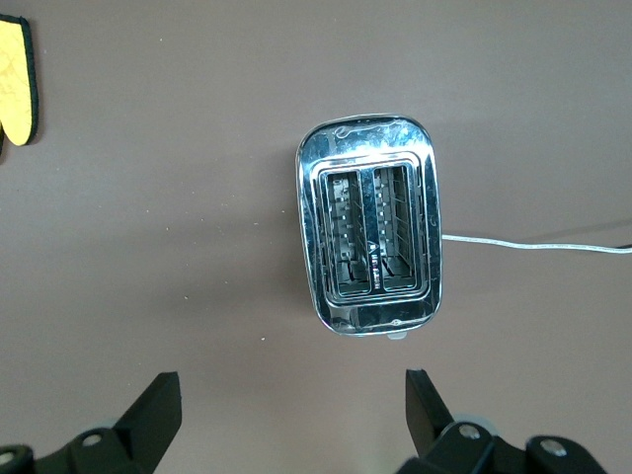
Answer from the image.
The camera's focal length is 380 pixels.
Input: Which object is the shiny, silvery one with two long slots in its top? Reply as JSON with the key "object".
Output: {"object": "toaster"}
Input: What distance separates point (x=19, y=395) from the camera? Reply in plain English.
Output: In this image, the depth of point (x=19, y=395) is roughly 66.4 cm.
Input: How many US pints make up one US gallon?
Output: Eight pints
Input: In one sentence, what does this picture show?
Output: A shiny chrome two-slot toaster with a white cord sits on a plain grey-brown surface, with black gripper fingers at the bottom and part of a yellow, dark-edged item at the upper left.
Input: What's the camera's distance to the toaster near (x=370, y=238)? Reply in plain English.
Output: Judging by eye, the toaster near (x=370, y=238) is 42.2 cm from the camera.
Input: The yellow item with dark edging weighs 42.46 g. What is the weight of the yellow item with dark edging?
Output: It weighs 42.46 g.
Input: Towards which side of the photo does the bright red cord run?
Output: The cord is white, not red, and it runs to the right.
